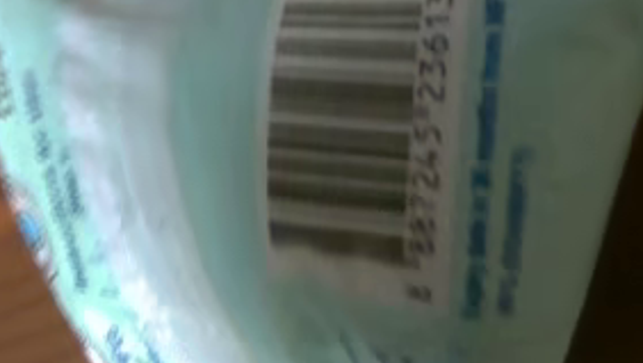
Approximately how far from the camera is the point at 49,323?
0.146 m

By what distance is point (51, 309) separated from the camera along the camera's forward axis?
14.4 centimetres

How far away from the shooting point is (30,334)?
0.492 feet

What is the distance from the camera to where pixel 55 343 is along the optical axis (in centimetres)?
14.7

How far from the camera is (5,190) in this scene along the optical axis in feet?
0.460
